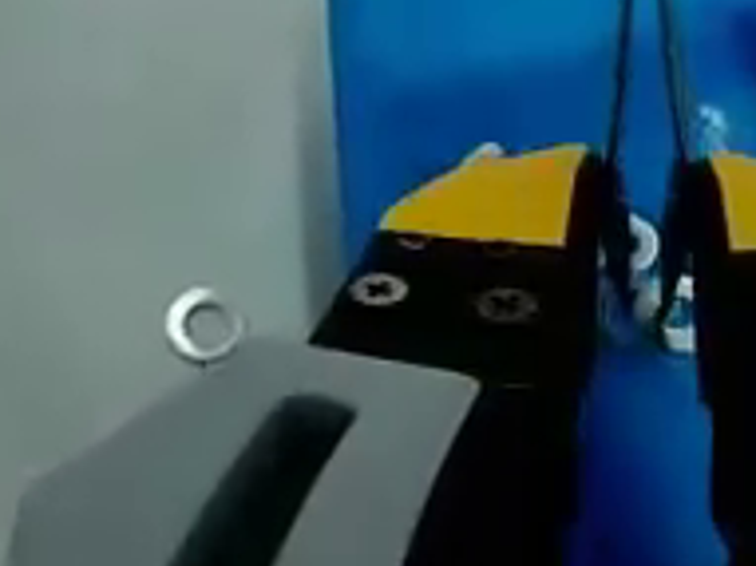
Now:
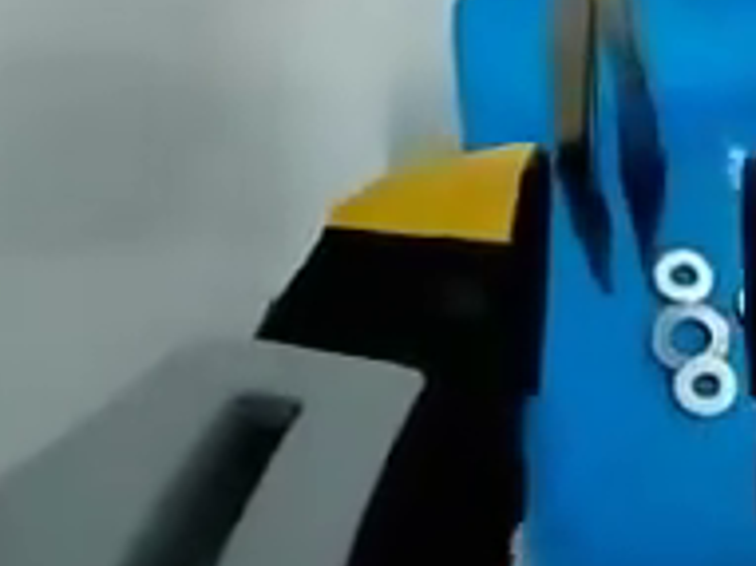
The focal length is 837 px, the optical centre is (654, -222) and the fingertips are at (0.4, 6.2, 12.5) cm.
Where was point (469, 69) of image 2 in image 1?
[343, 8]
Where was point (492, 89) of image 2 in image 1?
[371, 25]
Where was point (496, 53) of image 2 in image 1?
out of view
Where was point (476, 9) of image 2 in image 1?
out of view
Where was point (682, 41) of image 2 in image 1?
out of view
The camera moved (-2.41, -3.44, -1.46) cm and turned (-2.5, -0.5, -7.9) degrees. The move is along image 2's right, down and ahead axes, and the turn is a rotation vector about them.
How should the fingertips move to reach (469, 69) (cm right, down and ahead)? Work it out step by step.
Match in image 1: (343, 8)
Lens distortion: significant, but it mostly cancels in the depth
Without the rotation = (343, 8) rotated by (2.5, 0.5, 7.9) degrees = (329, -75)
Disparity in y = -75 − 69 = -144 px
Pixels from centre = -75 − (-222) = 147 px
Depth = (focal length × move down − pixels from centre × move ahead) ÷ disparity = (837 × (-3.44) − 147 × (-1.46)) ÷ (-144) = (-2879.28 − (-214.62)) ÷ (-144) = -2664.66 ÷ (-144) = 18.5 cm
Right of the camera ≈ -4.4 cm
Down from the camera ≈ 6.8 cm
From the fingertips = (right, down, depth) − fingertips = (-4.4, 6.8, 18.5) − (0.4, 6.2, 12.5) = (-4.8, 0.6, 6.0) cm
Between the fingers? no
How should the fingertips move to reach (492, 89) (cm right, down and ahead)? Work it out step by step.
Match in image 1: (371, 25)
Lens distortion: significant, but it mostly cancels in the depth
Without the rotation = (371, 25) rotated by (2.5, 0.5, 7.9) degrees = (354, -55)
Disparity in y = -55 − 89 = -144 px
Pixels from centre = -55 − (-222) = 167 px
Depth = (focal length × move down − pixels from centre × move ahead) ÷ disparity = (837 × (-3.44) − 167 × (-1.46)) ÷ (-144) = (-2879.28 − (-243.82)) ÷ (-144) = -2635.46 ÷ (-144) = 18.3 cm
Right of the camera ≈ -3.8 cm
Down from the camera ≈ 7.2 cm
From the fingertips = (right, down, depth) − fingertips = (-3.8, 7.2, 18.3) − (0.4, 6.2, 12.5) = (-4.2, 1.0, 5.8) cm
Between the fingers? no
